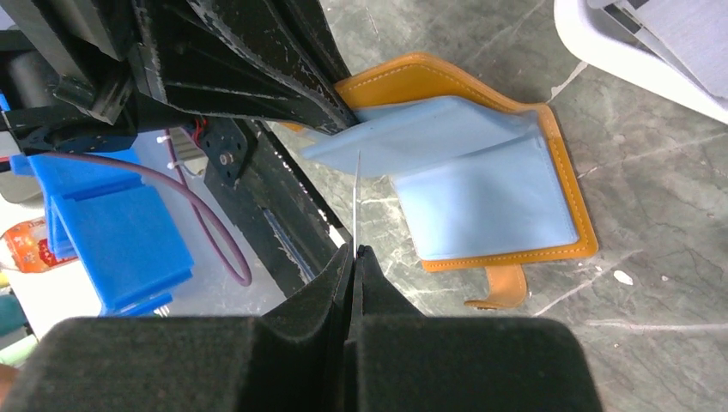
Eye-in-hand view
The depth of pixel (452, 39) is 19.2 cm.
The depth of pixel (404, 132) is 14.6 cm.
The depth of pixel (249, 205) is 36.1 cm.
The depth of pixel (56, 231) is 49.9 cm.
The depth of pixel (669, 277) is 16.2 cm.
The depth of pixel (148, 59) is 11.1 cm.
